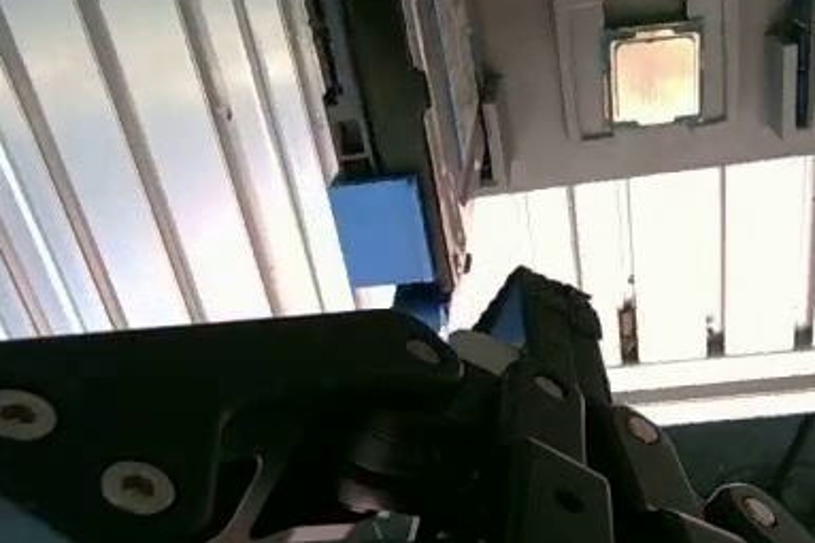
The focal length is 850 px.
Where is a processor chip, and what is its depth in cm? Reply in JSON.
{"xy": [654, 62], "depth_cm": 30.9}
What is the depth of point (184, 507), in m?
0.075
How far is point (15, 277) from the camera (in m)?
0.391
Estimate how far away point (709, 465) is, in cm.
145.9
